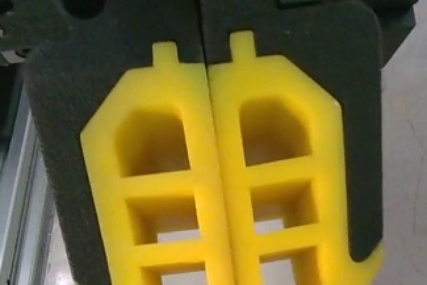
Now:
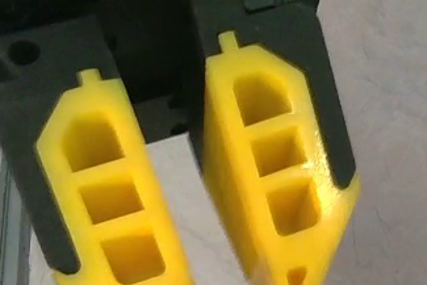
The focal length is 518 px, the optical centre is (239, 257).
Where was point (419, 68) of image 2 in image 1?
out of view
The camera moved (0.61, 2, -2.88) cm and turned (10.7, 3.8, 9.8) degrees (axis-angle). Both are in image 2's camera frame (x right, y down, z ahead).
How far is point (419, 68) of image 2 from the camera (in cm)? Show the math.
In image 1: out of view, so can't triangulate
Depth by eye: about 47.4 cm
